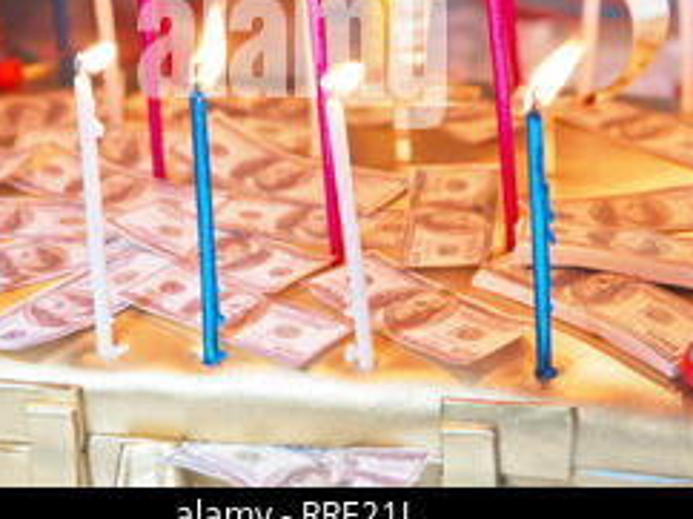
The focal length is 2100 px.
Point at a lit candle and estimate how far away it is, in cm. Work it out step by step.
Pixel: (204, 176)
Edge pixels: (207, 12), (210, 365)
Span in the image = √((210 - 207)² + (365 - 12)²) = 353 px
Physical span ≈ 9.0 cm
Distance = focal length · physical span / span in the image = 2100 · 9.0 / 353 = 53.5 cm
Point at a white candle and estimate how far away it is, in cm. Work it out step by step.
Pixel: (93, 190)
Edge pixels: (87, 53), (104, 359)
Span in the image = √((104 - 87)² + (359 - 53)²) = 306 px
Physical span ≈ 8.1 cm
Distance = focal length · physical span / span in the image = 2100 · 8.1 / 306 = 55.6 cm
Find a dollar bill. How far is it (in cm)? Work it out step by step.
Pixel: (302, 465)
Edge pixels: (170, 460), (422, 468)
Span in the image = √((422 - 170)² + (468 - 460)²) = 252 px
Physical span ≈ 6.4 cm
Distance = focal length · physical span / span in the image = 2100 · 6.4 / 252 = 53.3 cm
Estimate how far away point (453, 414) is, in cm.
53.3
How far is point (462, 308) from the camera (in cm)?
57.0
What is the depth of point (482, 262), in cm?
59.0
